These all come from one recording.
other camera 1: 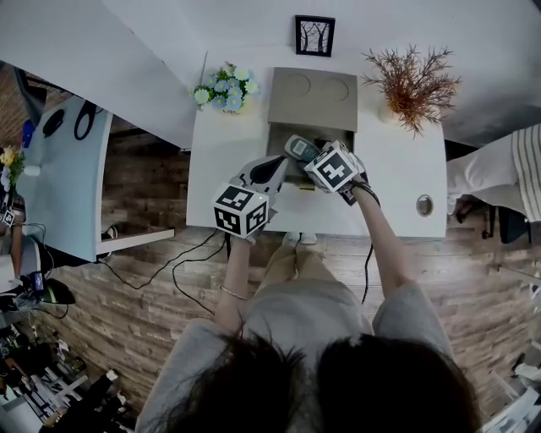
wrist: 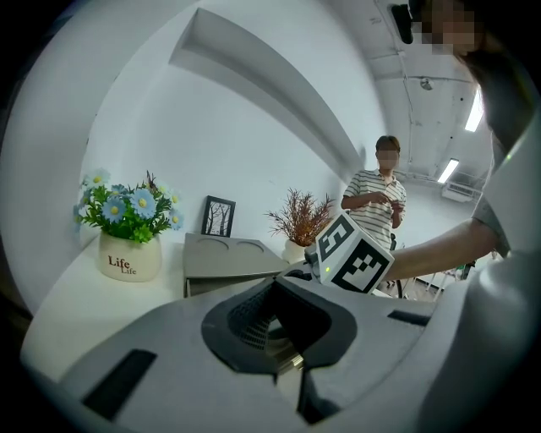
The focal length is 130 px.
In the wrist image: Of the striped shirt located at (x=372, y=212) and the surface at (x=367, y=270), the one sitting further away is the striped shirt located at (x=372, y=212).
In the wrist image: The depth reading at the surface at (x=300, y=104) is 0.533 m.
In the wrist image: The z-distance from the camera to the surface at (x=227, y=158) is 0.445 m.
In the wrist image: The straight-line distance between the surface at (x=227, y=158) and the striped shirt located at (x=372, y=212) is 0.950 m.
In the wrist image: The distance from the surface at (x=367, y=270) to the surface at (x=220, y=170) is 0.498 m.
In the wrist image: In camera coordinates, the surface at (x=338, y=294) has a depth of 0.073 m.
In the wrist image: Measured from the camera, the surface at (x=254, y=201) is 0.568 m away.
